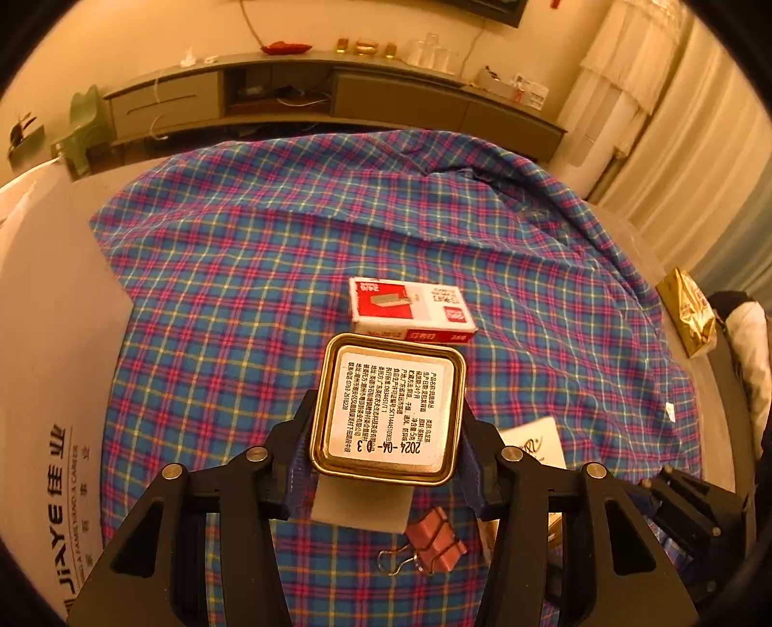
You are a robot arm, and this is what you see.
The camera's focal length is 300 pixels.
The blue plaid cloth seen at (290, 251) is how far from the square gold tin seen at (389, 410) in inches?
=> 6.1 in
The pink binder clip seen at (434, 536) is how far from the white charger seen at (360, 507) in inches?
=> 1.6 in
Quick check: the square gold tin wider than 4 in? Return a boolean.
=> false
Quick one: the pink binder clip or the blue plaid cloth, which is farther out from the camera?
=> the blue plaid cloth
